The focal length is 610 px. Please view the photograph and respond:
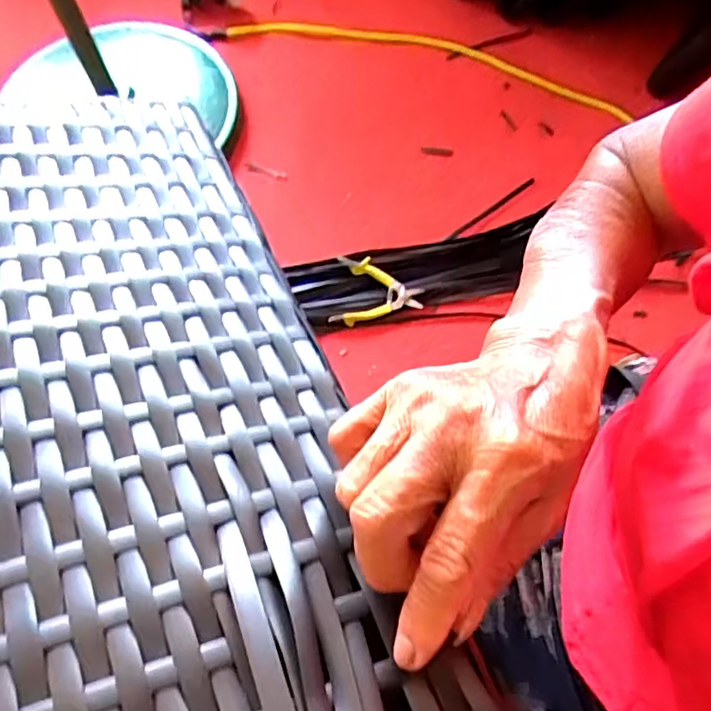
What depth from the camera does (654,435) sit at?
0.264 meters

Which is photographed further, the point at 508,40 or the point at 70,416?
the point at 508,40

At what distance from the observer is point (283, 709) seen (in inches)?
7.12

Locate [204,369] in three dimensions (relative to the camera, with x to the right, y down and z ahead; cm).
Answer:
(-6.8, 0.8, 27.7)

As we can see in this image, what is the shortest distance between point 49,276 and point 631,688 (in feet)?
1.161

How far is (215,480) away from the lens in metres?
0.238

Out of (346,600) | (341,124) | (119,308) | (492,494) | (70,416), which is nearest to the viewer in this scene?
(492,494)

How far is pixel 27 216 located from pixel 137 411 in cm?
13.5

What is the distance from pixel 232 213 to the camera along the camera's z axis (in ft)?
1.174

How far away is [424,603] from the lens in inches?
7.29

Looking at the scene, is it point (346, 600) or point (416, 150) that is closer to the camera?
point (346, 600)

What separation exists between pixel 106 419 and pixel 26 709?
111 mm

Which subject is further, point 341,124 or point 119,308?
point 341,124

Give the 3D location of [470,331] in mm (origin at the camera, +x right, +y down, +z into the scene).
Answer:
(170, -31, 910)

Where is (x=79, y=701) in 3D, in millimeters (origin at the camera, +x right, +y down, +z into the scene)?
(-84, 106, 174)

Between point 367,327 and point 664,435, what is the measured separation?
2.174 ft

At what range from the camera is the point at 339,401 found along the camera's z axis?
0.283 metres

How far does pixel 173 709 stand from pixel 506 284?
83.2 centimetres

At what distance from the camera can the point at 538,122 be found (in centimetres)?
108.8

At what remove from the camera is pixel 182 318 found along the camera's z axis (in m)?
0.294

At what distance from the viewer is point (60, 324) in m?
0.278

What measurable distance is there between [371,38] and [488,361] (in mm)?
1002

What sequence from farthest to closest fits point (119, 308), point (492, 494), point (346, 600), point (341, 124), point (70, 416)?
point (341, 124) > point (119, 308) > point (70, 416) > point (346, 600) > point (492, 494)
